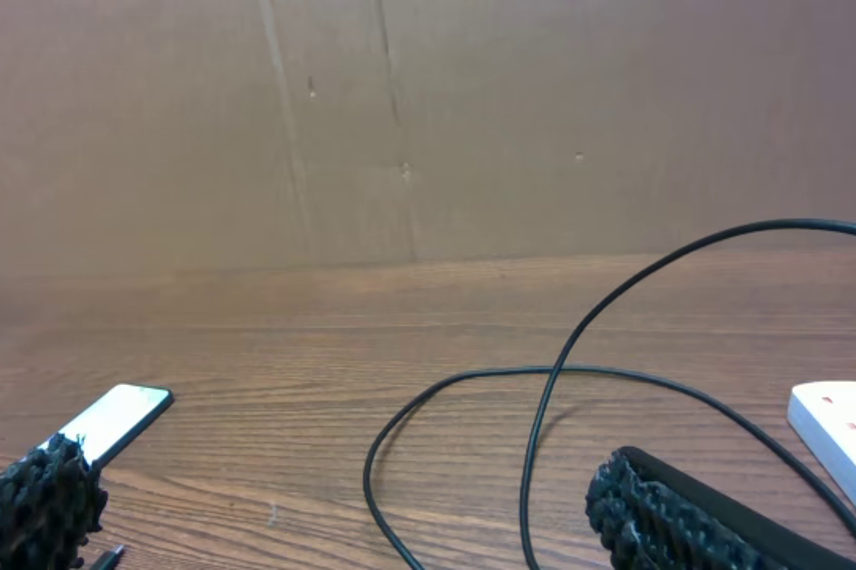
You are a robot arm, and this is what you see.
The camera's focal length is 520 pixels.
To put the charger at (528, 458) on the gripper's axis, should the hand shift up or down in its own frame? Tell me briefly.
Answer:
Move the gripper down.
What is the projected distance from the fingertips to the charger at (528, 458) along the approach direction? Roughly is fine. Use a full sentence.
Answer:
To be level with the charger at (528, 458), the gripper must still advance 179 mm.
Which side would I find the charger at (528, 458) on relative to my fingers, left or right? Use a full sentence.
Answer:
In this image, the charger at (528, 458) sits on the gripper's right.
